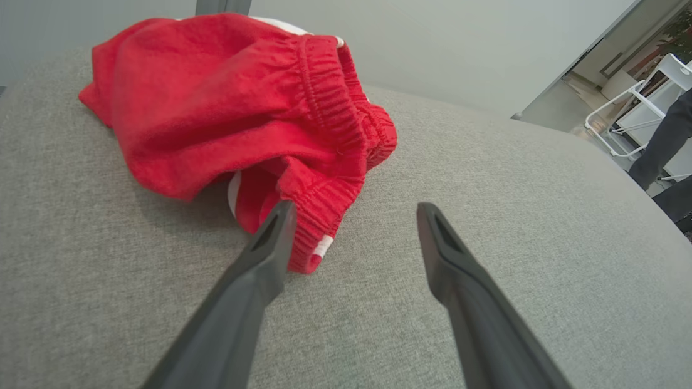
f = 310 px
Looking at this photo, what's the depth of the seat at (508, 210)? Close to 31 cm.
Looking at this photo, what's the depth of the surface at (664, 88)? Close to 230 cm.
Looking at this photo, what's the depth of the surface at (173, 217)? Close to 17 cm.
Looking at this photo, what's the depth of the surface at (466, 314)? Close to 7 cm.
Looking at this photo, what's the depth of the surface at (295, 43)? Close to 14 cm.
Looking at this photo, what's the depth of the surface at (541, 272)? Close to 27 cm.
